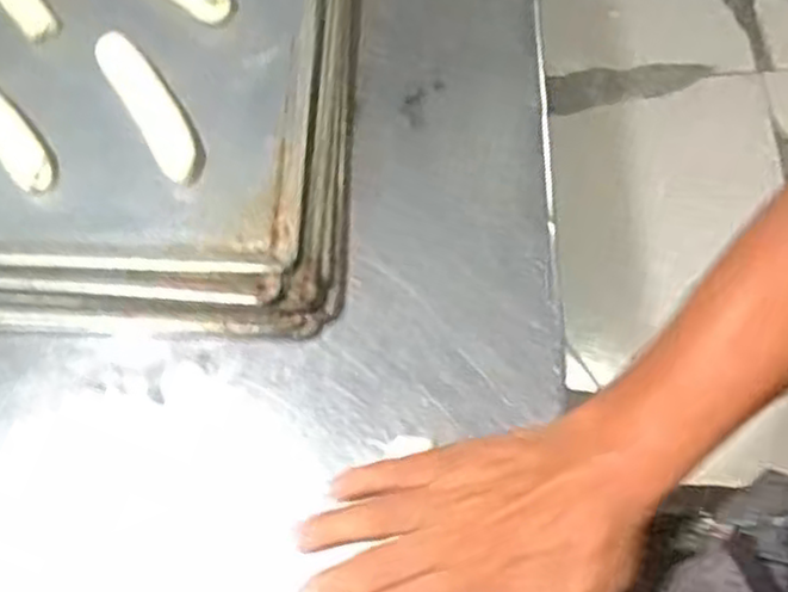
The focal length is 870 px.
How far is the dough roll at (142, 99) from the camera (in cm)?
48.5
